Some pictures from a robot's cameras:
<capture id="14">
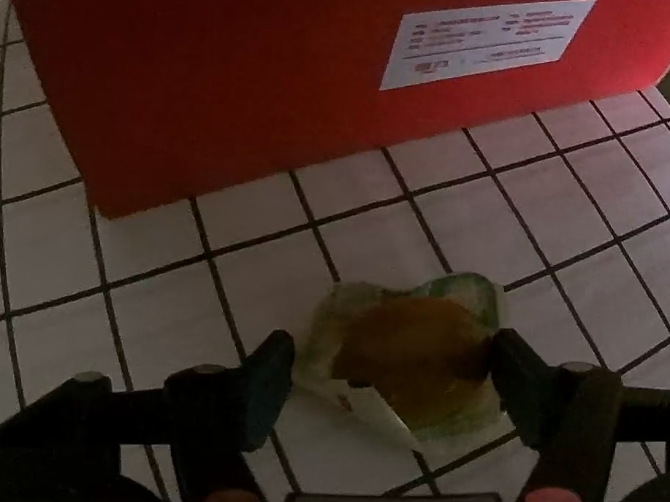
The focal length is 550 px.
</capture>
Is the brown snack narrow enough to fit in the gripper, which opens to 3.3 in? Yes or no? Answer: Yes.
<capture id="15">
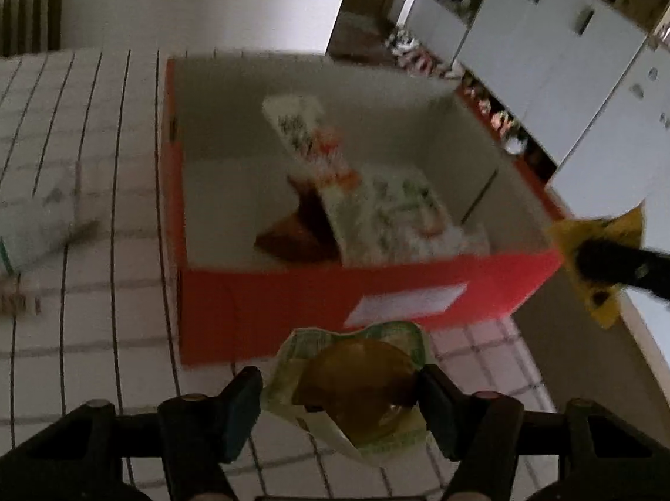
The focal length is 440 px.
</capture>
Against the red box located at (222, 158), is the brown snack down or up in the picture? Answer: down
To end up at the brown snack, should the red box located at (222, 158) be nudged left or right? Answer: right
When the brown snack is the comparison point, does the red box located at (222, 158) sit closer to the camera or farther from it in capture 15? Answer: farther
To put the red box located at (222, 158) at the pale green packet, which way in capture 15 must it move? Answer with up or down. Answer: down
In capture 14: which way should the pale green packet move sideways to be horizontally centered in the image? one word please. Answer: left
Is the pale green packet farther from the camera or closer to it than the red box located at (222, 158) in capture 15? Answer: closer
